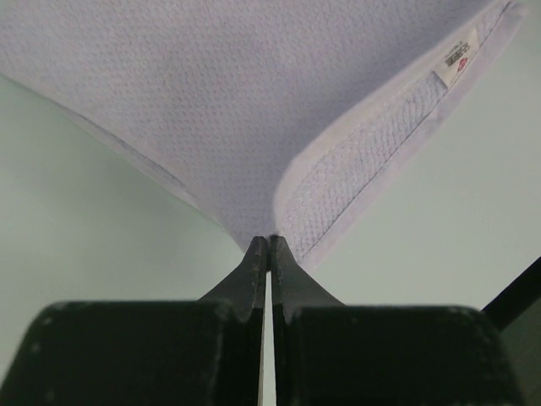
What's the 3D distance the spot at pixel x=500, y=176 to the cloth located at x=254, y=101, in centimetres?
Approx. 18 centimeters.
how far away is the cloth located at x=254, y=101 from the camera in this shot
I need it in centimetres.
Approx. 20 centimeters.
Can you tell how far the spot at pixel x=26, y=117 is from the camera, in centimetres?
Approx. 20 centimeters.
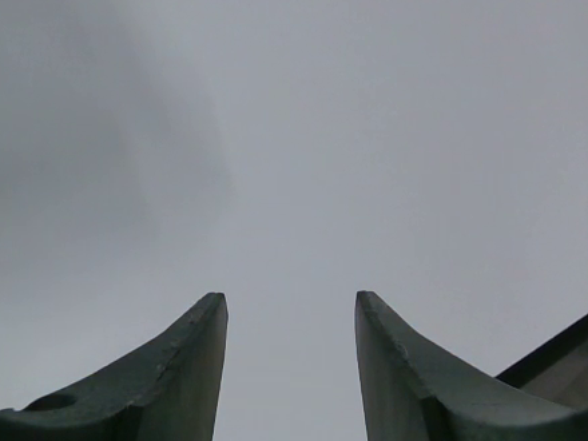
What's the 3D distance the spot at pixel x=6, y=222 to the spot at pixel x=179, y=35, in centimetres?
Approx. 9 centimeters.
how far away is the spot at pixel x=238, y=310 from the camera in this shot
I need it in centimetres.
Approx. 24 centimeters.
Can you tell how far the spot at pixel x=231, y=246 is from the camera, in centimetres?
Approx. 23 centimeters.
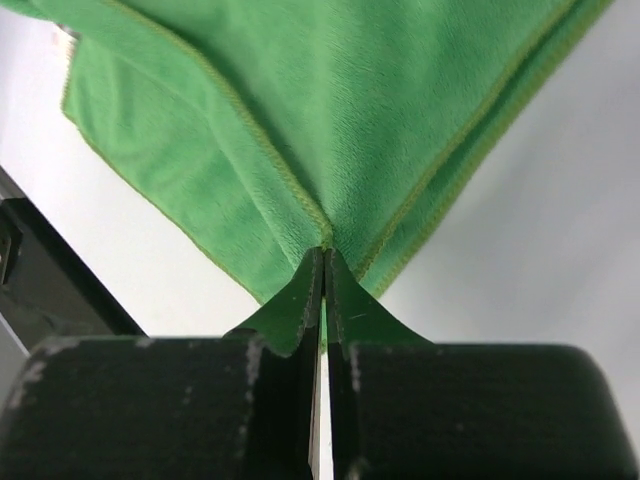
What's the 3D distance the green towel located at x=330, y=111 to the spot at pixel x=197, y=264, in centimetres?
Approx. 14 centimeters.
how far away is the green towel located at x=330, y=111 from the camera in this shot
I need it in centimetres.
Approx. 18 centimeters.
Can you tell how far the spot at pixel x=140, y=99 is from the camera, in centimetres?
Approx. 26 centimeters.
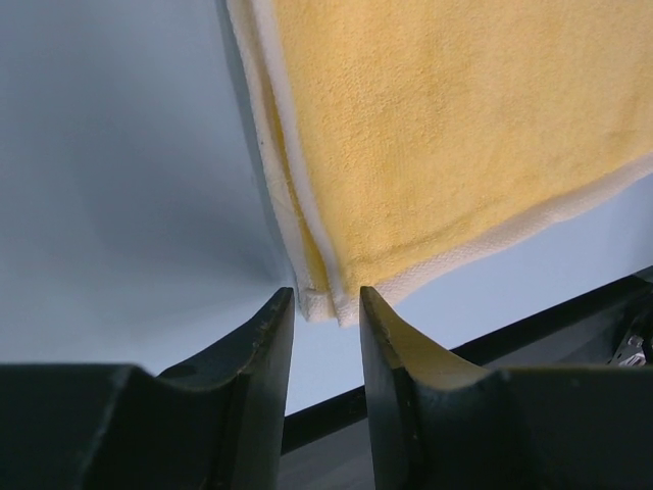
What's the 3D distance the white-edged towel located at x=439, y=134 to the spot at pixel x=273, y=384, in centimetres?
Approx. 12 centimeters.
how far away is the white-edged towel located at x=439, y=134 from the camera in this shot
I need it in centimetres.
Approx. 16 centimeters.
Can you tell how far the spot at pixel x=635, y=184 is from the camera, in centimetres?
Approx. 25 centimeters.
